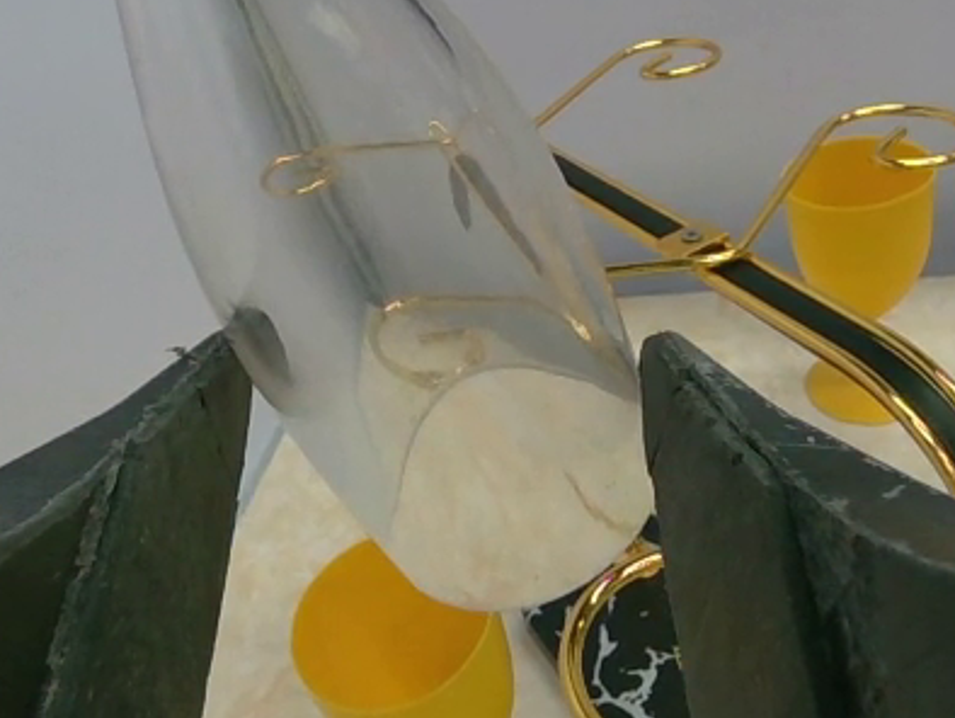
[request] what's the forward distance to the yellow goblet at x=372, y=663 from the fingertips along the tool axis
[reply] 4.0 cm
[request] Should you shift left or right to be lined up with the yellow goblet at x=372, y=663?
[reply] left
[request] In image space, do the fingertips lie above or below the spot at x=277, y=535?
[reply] above
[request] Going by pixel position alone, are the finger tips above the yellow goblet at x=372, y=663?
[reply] yes
